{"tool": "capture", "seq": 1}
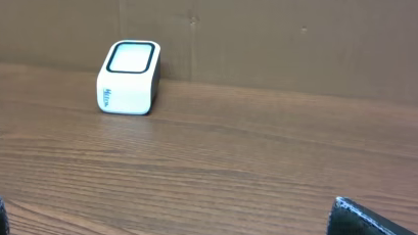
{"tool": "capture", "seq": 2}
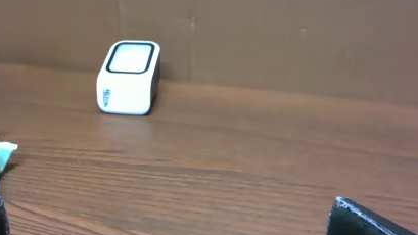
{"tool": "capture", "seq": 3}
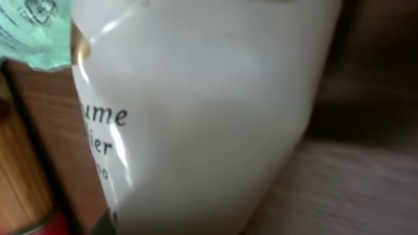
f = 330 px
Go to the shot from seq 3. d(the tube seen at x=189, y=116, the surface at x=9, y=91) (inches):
5.5
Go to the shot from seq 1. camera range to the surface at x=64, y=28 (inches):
25.9
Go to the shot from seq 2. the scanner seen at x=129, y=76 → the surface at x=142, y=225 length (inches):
9.8
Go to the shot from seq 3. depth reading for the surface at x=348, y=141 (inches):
3.7
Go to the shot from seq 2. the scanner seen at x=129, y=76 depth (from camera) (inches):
19.9
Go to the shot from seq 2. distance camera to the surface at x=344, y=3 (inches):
21.1
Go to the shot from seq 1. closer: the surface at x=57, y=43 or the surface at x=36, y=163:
surface at x=36, y=163
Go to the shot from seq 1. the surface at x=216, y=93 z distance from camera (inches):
24.0
